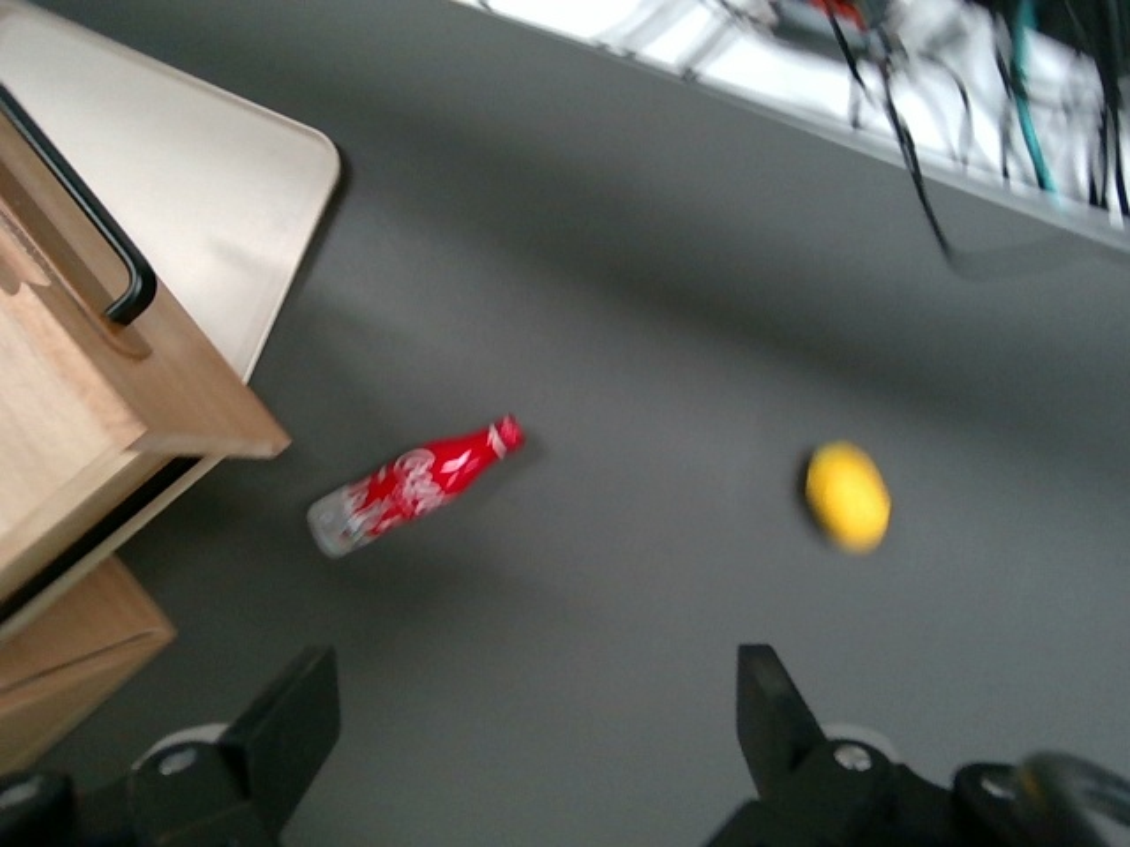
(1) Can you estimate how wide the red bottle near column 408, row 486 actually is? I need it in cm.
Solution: The width across the red bottle near column 408, row 486 works out to 5.2 cm.
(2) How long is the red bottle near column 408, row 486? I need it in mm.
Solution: A ruler laid along the red bottle near column 408, row 486 would read about 195 mm.
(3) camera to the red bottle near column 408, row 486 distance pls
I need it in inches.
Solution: The red bottle near column 408, row 486 appears at a camera distance of 22.2 in.
